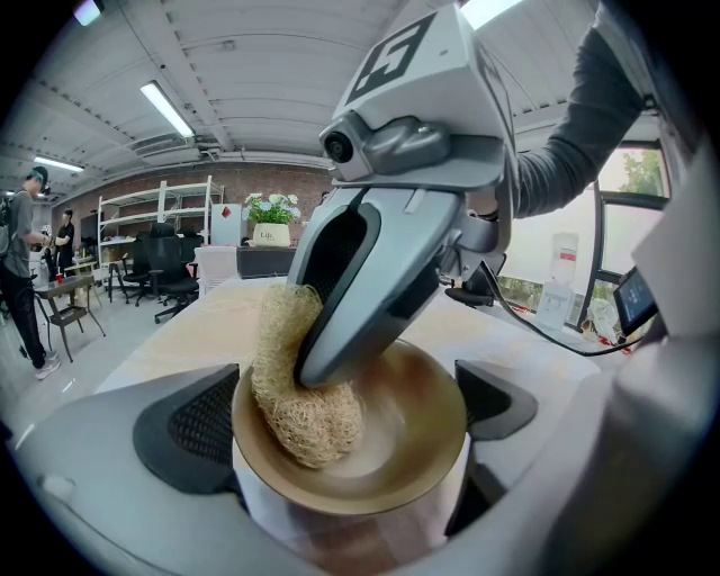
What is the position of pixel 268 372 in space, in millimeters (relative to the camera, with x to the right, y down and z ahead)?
(-46, 47, 79)

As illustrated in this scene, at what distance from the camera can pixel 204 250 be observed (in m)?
1.145

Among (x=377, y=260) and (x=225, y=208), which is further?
(x=225, y=208)

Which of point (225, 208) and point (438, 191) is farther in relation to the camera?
point (225, 208)

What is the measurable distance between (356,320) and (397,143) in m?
0.091

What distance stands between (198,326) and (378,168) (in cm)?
28.6

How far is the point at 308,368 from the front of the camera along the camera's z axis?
8.0 centimetres

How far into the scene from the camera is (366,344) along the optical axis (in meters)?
0.077

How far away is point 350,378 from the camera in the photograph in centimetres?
9.3

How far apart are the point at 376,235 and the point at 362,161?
5.7 centimetres

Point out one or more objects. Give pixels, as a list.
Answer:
- pale straw-coloured loofah scrubber [299,394]
- tan bowl [387,456]

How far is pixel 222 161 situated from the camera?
2.273 m

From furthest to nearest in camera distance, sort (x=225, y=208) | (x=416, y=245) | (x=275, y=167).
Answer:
(x=275, y=167) → (x=225, y=208) → (x=416, y=245)

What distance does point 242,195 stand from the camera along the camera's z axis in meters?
2.729

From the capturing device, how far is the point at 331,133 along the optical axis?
8.6cm

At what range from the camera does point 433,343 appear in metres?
0.214

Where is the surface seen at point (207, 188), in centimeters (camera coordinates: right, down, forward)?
(-236.0, -156.7, 198.4)

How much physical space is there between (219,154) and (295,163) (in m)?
1.464
